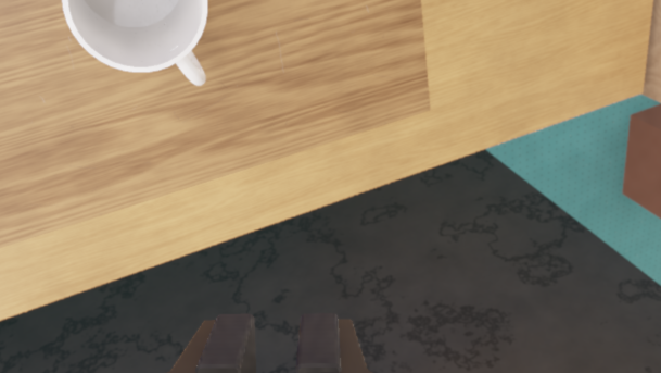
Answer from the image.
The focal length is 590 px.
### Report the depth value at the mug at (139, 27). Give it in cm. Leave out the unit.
46.6

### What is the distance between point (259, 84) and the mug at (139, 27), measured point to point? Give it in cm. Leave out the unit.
11.2

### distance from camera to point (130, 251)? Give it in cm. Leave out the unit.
56.5

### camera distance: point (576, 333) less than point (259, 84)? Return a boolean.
false

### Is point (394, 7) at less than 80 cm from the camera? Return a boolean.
true

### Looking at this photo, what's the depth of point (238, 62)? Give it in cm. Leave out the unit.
51.1

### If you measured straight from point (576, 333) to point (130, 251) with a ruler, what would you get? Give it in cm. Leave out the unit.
54.6

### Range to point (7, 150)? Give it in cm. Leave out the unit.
48.3

